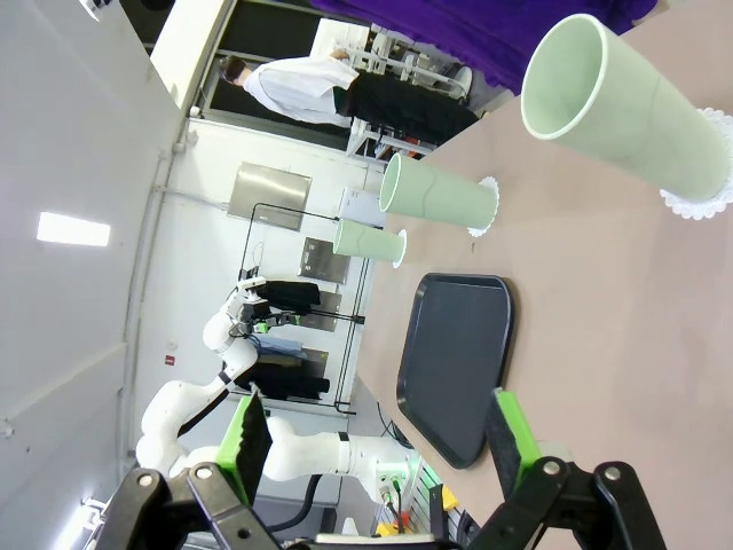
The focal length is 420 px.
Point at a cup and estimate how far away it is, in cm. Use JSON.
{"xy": [418, 189], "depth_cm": 56.6}
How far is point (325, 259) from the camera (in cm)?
429.8
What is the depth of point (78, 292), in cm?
279.0
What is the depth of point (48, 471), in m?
2.420
